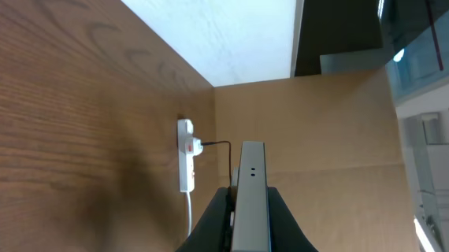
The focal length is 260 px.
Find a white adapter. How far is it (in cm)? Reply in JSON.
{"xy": [189, 142], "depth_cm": 70.9}
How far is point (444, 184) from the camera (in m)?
2.68
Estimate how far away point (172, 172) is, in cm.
67.7
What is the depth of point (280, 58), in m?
0.93
